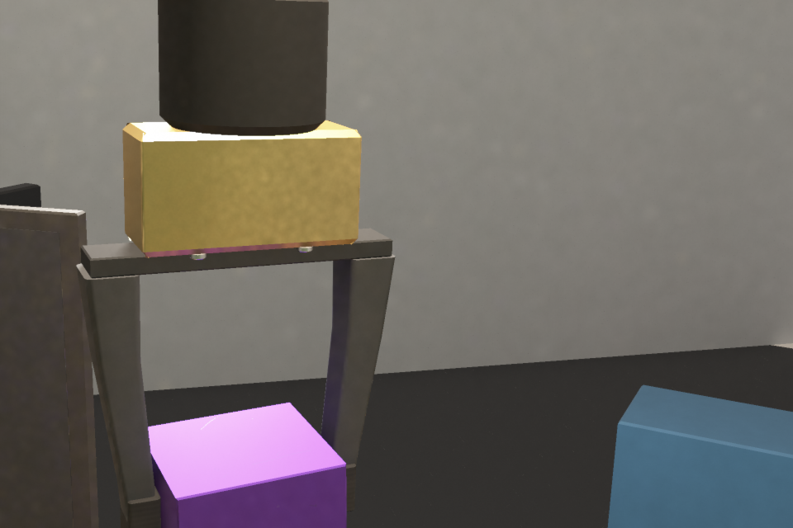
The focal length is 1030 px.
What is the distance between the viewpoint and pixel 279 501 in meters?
0.32

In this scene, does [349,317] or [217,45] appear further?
[349,317]

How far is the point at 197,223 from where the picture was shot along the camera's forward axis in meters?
0.30

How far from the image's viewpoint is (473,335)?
4205 millimetres

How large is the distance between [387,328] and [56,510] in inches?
141.60

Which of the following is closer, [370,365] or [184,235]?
[184,235]

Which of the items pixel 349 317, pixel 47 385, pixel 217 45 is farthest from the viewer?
pixel 47 385

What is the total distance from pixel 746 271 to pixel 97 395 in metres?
2.77

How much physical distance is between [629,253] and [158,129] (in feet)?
13.63

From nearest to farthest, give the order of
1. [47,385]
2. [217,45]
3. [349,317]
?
[217,45] → [349,317] → [47,385]

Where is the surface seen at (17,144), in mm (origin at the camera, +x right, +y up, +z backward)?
(-1291, 407, -3512)

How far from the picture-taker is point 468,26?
3.87 metres

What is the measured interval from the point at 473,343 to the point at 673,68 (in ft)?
4.51

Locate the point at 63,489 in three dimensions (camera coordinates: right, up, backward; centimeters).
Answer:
(-15.9, -10.7, -49.0)

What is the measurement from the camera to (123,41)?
3526mm

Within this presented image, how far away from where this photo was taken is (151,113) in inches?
142.27

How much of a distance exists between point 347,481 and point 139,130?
0.14 m

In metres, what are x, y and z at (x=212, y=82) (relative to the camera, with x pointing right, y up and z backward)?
(-0.051, 0.051, -0.288)

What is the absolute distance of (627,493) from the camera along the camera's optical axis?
1.70 m

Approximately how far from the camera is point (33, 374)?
1.565 feet

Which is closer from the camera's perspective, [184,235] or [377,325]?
[184,235]

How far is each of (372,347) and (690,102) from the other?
4.12m

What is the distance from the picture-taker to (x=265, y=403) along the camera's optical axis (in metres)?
3.79
